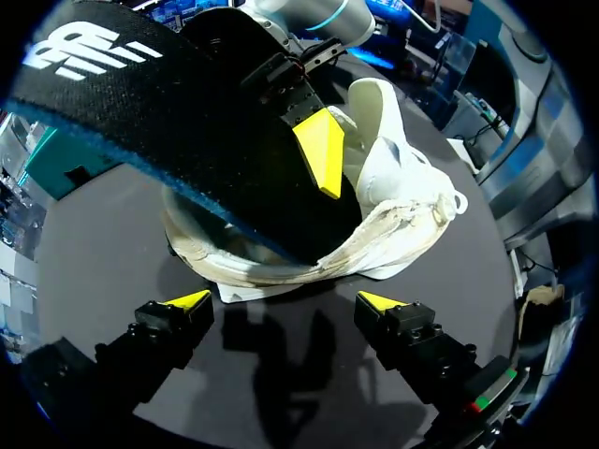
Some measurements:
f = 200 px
Q1. Camera-to-point at <299, 162> range? I need it in cm. Just the number.
A1. 8.4

Q2. What distance is the point at <408, 317> from the camera at? I need it in cm. Just the number.
A2. 6.6

Q3. How far does the camera sit from the point at <311, 341>? I need it in cm. Just the number.
A3. 15.8

Q4. Say whether the point at <134, 293> is located less than 10 cm from the camera that shot this. Return a boolean.
A4. False

Q5. How far do you reckon the point at <417, 230> is from the point at <311, 125>? I need it in cm. Just the number.
A5. 12.8

